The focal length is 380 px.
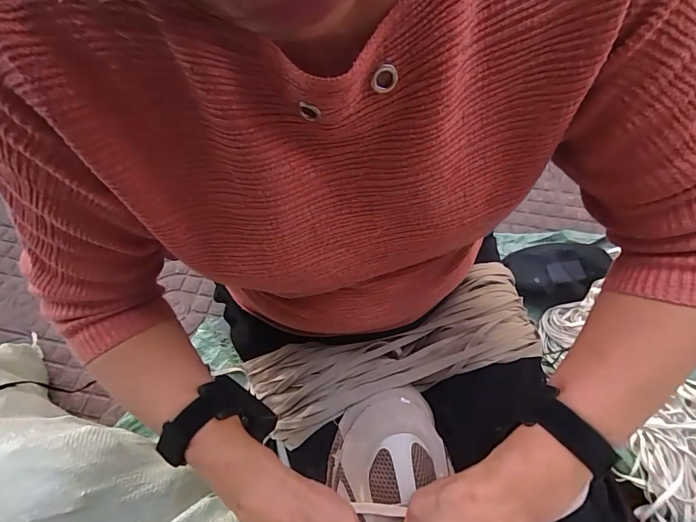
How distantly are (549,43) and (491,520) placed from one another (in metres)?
0.29

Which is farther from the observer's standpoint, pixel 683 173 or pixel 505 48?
pixel 683 173

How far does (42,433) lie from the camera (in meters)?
0.48

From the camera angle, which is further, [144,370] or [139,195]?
[144,370]

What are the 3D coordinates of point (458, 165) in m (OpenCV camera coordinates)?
(0.067, -0.058, 0.231)

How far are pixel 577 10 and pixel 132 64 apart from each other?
8.26 inches

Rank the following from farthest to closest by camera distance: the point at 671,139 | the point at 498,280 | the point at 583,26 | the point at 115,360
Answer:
1. the point at 498,280
2. the point at 115,360
3. the point at 671,139
4. the point at 583,26

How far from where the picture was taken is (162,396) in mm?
300

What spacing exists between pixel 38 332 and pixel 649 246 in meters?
1.05

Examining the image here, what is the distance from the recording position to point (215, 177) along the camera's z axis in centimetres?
22.2

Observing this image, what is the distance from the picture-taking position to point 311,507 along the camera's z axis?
26.8 cm

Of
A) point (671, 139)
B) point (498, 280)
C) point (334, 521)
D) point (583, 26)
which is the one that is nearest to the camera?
point (583, 26)

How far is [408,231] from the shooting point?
10.55 inches

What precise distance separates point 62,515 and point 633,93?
0.64 m

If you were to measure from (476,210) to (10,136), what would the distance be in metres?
0.27

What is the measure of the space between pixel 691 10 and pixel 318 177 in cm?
19.8

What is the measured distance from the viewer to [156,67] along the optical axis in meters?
0.18

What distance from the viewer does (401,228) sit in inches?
10.43

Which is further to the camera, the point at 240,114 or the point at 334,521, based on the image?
the point at 334,521

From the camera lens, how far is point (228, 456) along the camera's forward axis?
0.900 ft

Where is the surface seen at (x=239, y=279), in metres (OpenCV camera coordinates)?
(-0.080, 0.013, 0.280)

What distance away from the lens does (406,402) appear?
0.37 metres

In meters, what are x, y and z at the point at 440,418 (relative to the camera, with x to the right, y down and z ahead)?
(0.097, 0.165, 0.397)
